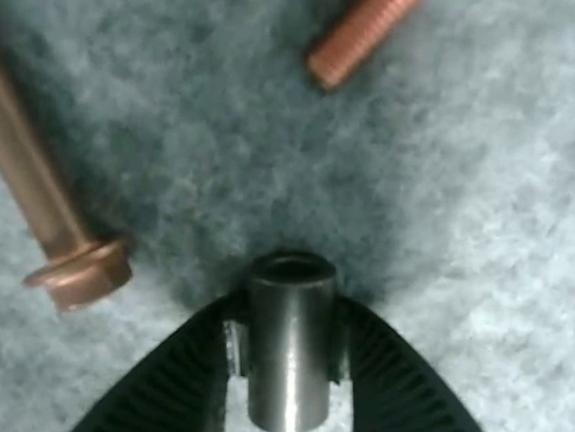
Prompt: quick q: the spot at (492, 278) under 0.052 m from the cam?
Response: No

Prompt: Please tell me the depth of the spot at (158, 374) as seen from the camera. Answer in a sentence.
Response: Judging by eye, the spot at (158, 374) is 0.096 m from the camera.

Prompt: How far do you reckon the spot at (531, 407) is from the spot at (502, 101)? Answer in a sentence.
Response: The 3D distance between the spot at (531, 407) and the spot at (502, 101) comes to 0.084 m.

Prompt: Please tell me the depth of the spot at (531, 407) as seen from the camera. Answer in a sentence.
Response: The depth of the spot at (531, 407) is 0.141 m.

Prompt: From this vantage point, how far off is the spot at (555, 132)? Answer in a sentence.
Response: Looking through the camera, the spot at (555, 132) is about 0.113 m away.

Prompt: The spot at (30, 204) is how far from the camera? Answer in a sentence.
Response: The spot at (30, 204) is at a depth of 0.116 m.

